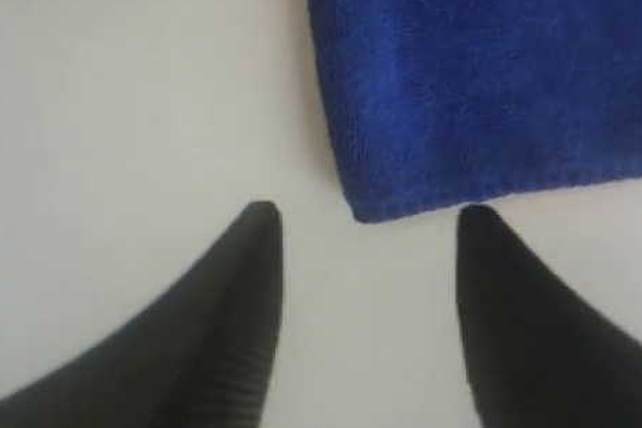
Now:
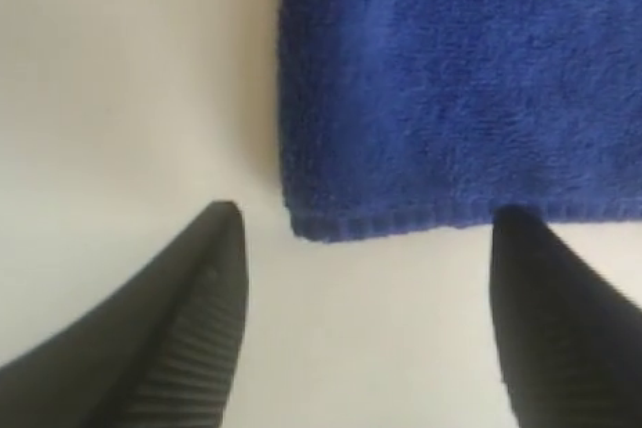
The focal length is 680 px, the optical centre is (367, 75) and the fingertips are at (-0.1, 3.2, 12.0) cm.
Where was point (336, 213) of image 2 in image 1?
[375, 202]
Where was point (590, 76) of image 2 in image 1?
[564, 71]
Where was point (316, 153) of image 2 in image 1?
[354, 162]
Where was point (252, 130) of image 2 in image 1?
[316, 143]
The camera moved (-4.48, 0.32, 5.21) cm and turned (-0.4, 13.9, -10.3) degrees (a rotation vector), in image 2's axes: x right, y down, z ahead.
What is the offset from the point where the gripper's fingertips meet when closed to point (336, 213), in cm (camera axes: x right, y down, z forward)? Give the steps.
Match in image 1: (375, 202)
Lens distortion: small
With the camera's turn undone = (375, 202) rotated by (0.4, -13.9, 10.3) degrees = (185, 185)
Parallax in x = 185 - 336 = -151 px
Pixels from centre = 185 - 367 = -182 px
Depth = (focal length * move right - pixels from centre * move ahead) / parallax = (680 * (-4.48) - (-182) * 5.21) / (-151) = (-3046.4 - (-948.22)) / (-151) = -2098.18 / (-151) = 13.9 cm
Right of the camera = (x - centre x) * depth / focal length = (336 - 367) * 13.9 / 680 = -0.6 cm
Down from the camera = (y - centre y) * depth / focal length = (213 - 75) * 13.9 / 680 = 2.8 cm
Offset = (right, down, depth) - fingertips = (-0.6, 2.8, 13.9) - (-0.1, 3.2, 12.0) = (-0.5, -0.4, 1.9) cm
Between the fingers? no
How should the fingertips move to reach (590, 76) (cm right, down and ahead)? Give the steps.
Match in image 1: (564, 71)
Lens distortion: small
With the camera's turn undone = (564, 71) rotated by (0.4, -13.9, 10.3) degrees = (393, 86)
Parallax in x = 393 - 590 = -197 px
Pixels from centre = 393 - 367 = 26 px
Depth = (focal length * move right - pixels from centre * move ahead) / parallax = (680 * (-4.48) - 26 * 5.21) / (-197) = (-3046.4 - 135.46) / (-197) = -3181.86 / (-197) = 16.2 cm
Right of the camera = (x - centre x) * depth / focal length = (590 - 367) * 16.2 / 680 = 5.3 cm
Down from the camera = (y - centre y) * depth / focal length = (76 - 75) * 16.2 / 680 = 0.0 cm
Offset = (right, down, depth) - fingertips = (5.3, 0.0, 16.2) - (-0.1, 3.2, 12.0) = (5.4, -3.2, 4.2) cm
Between the fingers? no
